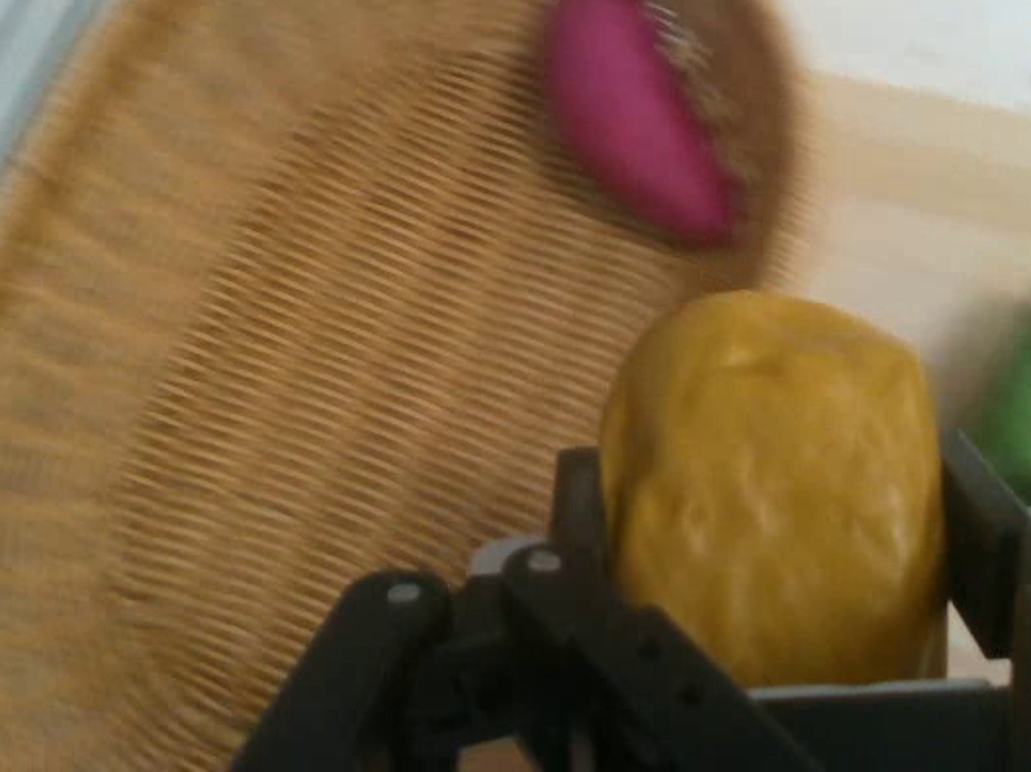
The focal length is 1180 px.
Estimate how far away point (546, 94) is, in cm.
43.6
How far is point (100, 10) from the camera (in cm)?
48.5
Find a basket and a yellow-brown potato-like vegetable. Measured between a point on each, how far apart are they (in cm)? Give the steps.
Basket: pixel (294, 294), depth: about 43.8 cm
Yellow-brown potato-like vegetable: pixel (771, 454), depth: about 15.6 cm
Gap in the image plane: about 12.5 cm
Depth gap = 43.8 - 15.6 = 28.2 cm
Distance = sqrt(gap in the image plane^2 + depth gap^2) = sqrt(12.5^2 + 28.2^2) = 30.8 cm
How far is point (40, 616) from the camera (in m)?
0.391
